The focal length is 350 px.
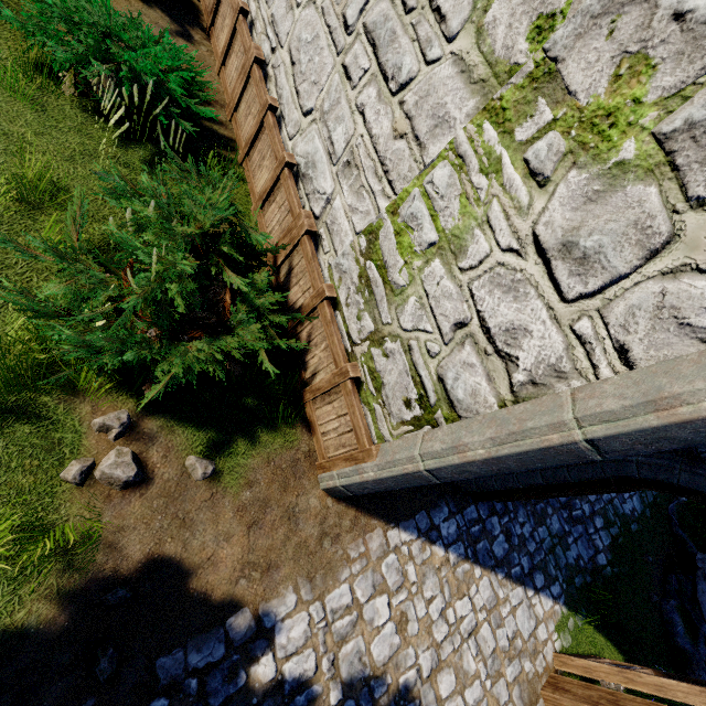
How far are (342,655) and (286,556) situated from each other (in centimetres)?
122

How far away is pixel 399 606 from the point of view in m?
4.46

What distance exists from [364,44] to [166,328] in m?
3.63

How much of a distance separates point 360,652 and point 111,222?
509 centimetres

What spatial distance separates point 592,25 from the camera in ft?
7.29

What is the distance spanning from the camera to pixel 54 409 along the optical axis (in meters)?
3.18

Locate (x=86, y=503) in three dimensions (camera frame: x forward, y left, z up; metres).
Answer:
(3.07, 2.32, -1.31)

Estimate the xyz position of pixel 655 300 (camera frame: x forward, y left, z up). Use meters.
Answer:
(2.06, -1.77, 0.31)

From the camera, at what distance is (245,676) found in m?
3.27

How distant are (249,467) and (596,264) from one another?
374 cm

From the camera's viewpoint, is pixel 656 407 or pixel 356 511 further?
pixel 356 511

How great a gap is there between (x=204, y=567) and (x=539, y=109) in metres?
4.76

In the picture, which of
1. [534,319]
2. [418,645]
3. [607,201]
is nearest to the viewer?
[607,201]

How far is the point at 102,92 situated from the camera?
4570mm

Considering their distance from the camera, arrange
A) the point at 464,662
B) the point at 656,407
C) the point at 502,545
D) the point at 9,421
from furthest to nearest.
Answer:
1. the point at 502,545
2. the point at 464,662
3. the point at 9,421
4. the point at 656,407

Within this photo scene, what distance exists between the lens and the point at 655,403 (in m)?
1.91

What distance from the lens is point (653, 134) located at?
203cm

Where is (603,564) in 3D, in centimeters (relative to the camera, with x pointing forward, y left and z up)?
(749, -533, -448)

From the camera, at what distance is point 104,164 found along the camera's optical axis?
14.3 ft

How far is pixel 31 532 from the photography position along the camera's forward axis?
2.64 metres

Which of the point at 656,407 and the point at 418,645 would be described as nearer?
the point at 656,407

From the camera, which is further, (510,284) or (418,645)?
(418,645)

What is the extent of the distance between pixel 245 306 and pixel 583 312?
10.1ft
